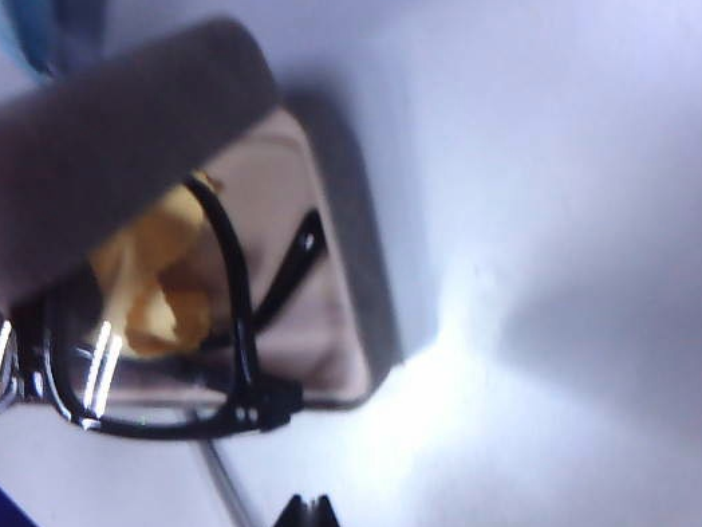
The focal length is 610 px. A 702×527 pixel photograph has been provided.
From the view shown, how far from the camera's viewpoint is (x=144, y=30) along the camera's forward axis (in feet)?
0.51

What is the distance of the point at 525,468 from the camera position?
0.423ft

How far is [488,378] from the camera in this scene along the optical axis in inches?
5.03

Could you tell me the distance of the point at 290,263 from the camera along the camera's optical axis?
0.449 ft

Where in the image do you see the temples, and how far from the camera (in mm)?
(294, 262), 136 mm

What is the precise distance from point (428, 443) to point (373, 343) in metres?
0.03

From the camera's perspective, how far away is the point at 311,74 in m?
0.13

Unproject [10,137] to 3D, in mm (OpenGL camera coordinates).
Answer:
(-41, 15, -74)

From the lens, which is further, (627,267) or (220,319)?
(220,319)

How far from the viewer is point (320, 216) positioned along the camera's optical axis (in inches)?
5.14

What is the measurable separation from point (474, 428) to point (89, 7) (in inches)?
5.65

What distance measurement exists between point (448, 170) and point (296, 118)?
36 mm

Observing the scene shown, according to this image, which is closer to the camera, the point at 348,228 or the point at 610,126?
the point at 610,126

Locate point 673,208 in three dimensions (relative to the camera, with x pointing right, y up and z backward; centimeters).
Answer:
(5.5, 0.9, -10.2)

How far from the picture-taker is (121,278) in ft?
0.43

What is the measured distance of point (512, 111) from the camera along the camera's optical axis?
11.2 centimetres

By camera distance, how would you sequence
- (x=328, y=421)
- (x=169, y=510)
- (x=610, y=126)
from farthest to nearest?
(x=169, y=510)
(x=328, y=421)
(x=610, y=126)

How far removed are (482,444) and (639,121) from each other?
73 millimetres
